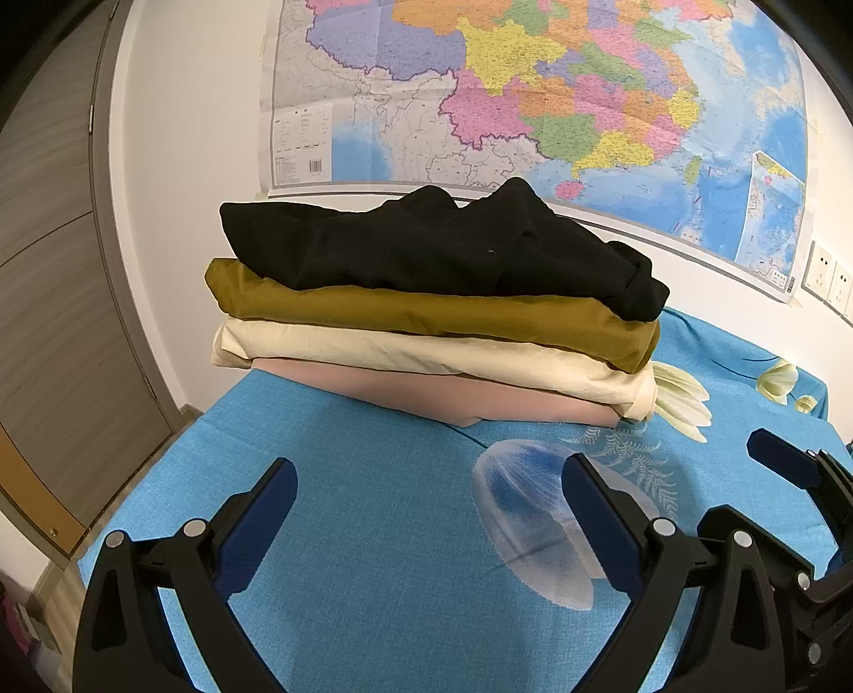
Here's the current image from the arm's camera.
**Question:** Before the grasp: does the pale pink garment at (454, 395) fit within a 2.9 inches grip aperture?
**Answer:** yes

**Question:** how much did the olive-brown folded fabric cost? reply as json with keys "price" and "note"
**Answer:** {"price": null, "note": "can't tell the price from the photo"}

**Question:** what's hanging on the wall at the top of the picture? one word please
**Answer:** map

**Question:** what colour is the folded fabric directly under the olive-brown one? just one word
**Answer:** cream

